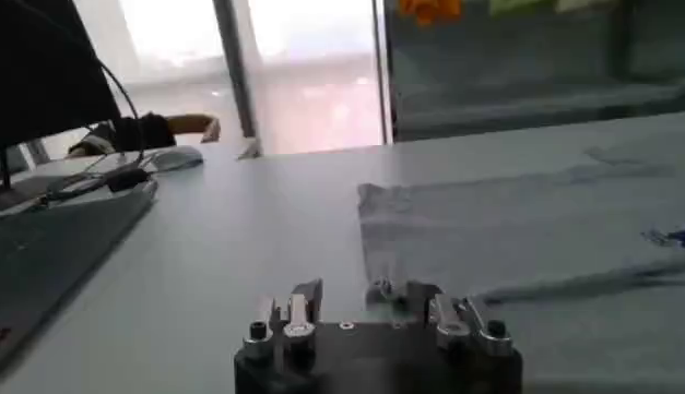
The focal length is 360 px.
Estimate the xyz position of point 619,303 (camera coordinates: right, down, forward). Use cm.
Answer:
(19.5, 7.5, 25.0)

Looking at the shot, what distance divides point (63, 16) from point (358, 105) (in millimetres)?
1185

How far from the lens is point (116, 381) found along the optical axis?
245mm

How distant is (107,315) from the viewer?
0.315 metres

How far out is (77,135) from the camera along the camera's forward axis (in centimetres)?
191.3

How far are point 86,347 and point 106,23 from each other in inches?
76.55

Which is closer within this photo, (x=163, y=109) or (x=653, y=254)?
(x=653, y=254)

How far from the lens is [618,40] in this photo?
54.46 inches

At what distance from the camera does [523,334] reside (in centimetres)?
23.6

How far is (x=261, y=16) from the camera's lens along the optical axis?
1653 millimetres

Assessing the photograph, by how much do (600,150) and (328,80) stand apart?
136.4 cm

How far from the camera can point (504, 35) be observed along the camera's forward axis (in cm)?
142.8

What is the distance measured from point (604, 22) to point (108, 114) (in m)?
1.736

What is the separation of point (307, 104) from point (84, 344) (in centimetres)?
160.4

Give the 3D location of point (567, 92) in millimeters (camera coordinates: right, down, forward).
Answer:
(778, -363, 1239)

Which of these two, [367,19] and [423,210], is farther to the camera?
[367,19]

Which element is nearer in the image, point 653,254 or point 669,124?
point 653,254

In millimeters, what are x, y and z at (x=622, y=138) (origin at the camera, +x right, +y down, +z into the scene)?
(446, -94, 570)

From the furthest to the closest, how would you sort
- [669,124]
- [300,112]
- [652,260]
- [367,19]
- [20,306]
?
[300,112] > [367,19] > [669,124] > [20,306] > [652,260]

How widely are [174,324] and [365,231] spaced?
200 mm

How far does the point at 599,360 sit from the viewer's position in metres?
0.211

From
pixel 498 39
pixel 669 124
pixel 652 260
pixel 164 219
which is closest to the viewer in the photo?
pixel 652 260

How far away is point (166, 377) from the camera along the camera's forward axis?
0.244m
